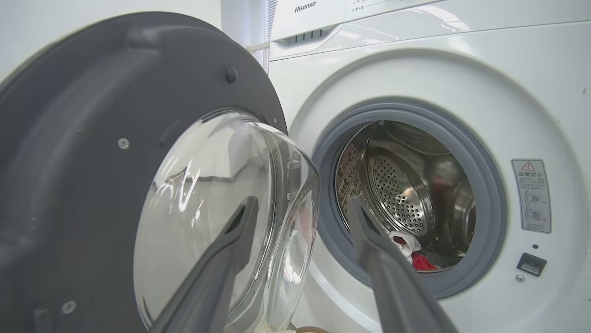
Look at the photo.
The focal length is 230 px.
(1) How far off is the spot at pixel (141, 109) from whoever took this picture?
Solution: ~173 millimetres
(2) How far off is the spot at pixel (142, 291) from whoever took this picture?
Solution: ~181 millimetres
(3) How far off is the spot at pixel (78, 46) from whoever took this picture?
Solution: ~141 millimetres
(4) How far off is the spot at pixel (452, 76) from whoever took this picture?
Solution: ~260 millimetres
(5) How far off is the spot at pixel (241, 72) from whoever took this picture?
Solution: ~278 millimetres
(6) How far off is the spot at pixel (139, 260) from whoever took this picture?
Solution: ~177 millimetres
